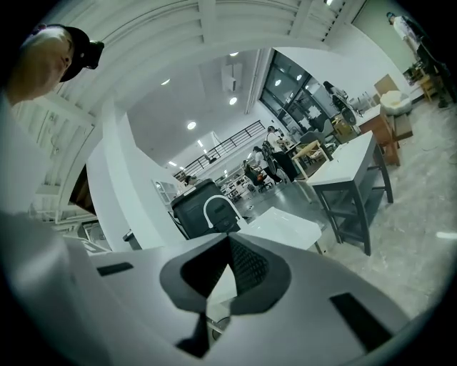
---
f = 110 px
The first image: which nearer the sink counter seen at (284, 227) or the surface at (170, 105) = The sink counter seen at (284, 227).
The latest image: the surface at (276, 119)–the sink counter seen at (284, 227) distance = 6.28 metres.
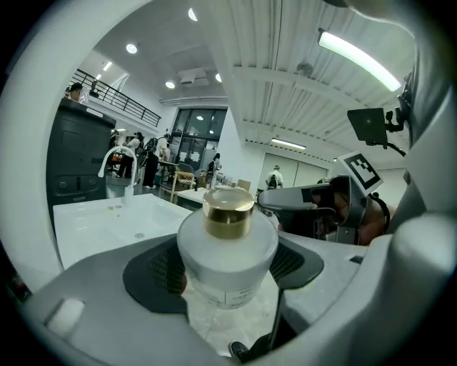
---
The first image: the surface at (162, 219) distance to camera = 0.71 metres.
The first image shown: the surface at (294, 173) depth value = 2.38 metres.
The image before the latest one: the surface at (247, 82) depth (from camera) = 4.27 metres.
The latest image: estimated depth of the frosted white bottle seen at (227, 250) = 0.07 metres.
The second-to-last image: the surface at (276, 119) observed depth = 5.13 metres.
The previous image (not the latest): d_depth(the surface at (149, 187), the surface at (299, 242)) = 0.42 metres.
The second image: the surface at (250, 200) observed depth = 0.08 metres.
